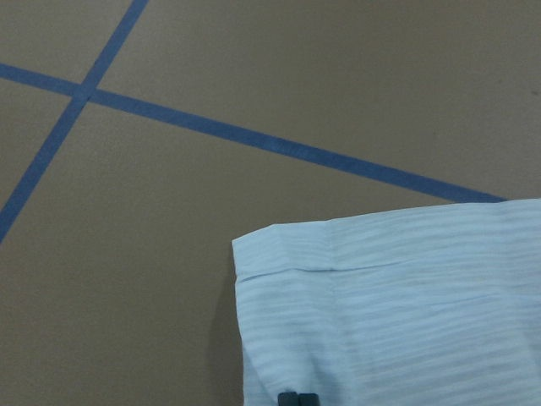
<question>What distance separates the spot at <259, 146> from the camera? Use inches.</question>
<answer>About 8.7 inches</answer>
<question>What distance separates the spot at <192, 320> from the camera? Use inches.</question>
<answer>About 7.3 inches</answer>
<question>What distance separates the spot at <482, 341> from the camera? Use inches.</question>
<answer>About 7.0 inches</answer>
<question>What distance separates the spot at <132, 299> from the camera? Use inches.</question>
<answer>About 7.5 inches</answer>
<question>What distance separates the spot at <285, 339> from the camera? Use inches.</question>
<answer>About 7.0 inches</answer>
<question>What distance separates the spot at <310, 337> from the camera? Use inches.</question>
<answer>About 7.0 inches</answer>
